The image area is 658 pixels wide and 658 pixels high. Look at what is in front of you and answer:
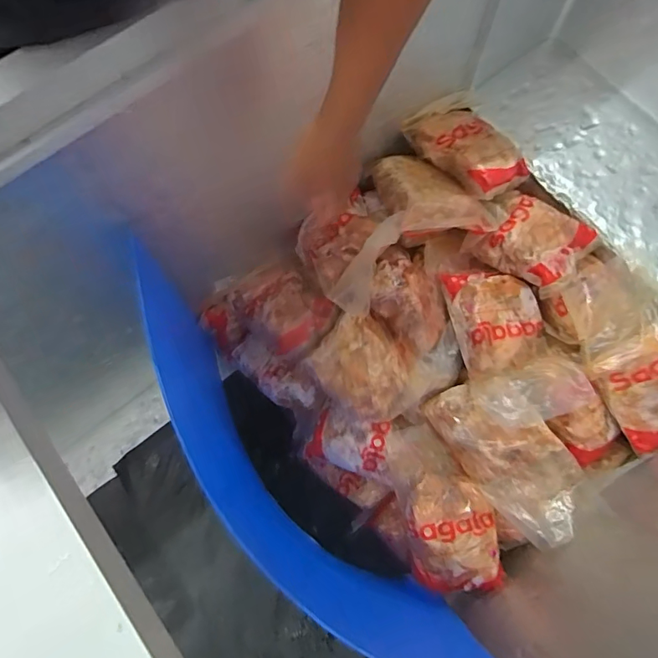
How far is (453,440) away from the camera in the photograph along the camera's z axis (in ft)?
2.839

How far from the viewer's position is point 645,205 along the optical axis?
88.7cm

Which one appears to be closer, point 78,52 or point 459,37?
point 78,52

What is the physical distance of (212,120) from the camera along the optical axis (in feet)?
3.041

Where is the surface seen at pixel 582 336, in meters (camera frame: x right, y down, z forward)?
(0.434, 0.014, 0.821)

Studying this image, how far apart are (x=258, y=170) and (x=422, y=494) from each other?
68.8 centimetres

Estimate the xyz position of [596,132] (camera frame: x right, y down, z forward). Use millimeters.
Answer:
(529, -388, 947)

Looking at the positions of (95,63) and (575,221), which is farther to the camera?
(575,221)

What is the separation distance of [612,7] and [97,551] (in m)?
1.120

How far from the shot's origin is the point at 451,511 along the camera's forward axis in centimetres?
82.4

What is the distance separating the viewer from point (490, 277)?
2.820 feet

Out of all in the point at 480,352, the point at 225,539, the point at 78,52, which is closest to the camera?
the point at 78,52

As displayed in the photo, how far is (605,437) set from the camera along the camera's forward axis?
2.690ft

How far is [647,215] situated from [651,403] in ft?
1.147

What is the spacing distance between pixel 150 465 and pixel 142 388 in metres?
0.169

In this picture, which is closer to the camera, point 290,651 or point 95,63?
point 95,63

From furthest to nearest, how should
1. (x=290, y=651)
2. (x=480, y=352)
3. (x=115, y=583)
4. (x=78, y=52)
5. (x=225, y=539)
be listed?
(x=225, y=539), (x=290, y=651), (x=480, y=352), (x=78, y=52), (x=115, y=583)

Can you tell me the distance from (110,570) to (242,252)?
741 millimetres

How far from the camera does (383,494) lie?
2.992ft

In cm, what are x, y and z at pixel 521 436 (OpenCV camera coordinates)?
(33.0, 18.5, 82.3)

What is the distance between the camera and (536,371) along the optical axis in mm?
835

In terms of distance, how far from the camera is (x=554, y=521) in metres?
0.780

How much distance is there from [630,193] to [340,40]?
721mm
